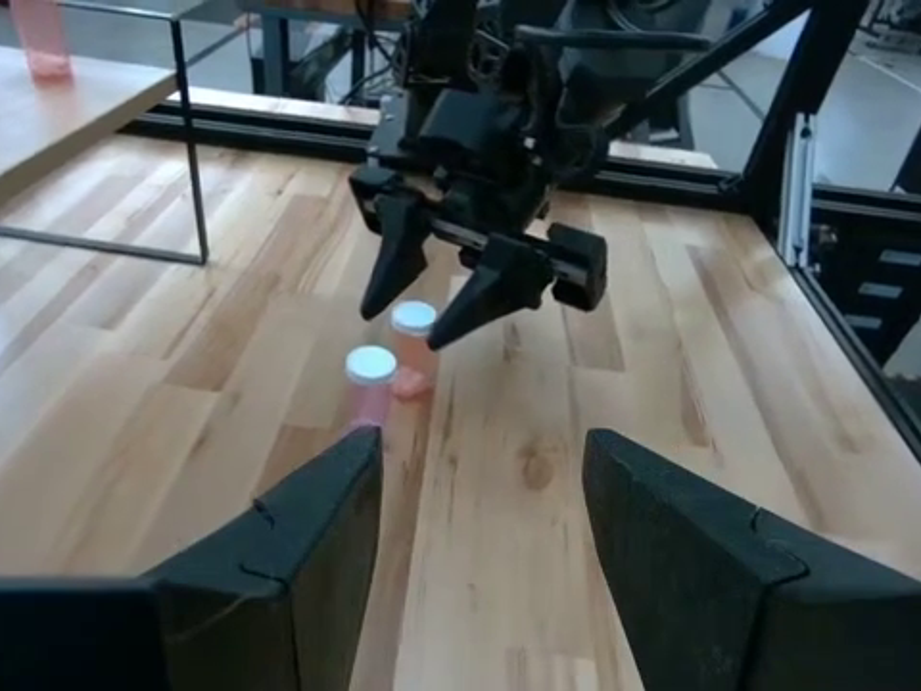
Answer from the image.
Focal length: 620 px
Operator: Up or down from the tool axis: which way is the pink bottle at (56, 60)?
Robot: up
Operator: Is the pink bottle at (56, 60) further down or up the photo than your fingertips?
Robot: up
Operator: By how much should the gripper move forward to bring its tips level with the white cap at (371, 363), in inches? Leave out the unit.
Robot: 8.2
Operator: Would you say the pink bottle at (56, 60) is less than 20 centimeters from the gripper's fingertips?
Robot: no
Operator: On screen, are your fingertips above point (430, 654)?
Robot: yes
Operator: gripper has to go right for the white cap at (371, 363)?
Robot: no
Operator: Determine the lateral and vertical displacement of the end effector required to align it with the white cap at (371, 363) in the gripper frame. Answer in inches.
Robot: left: 1.8, down: 2.5
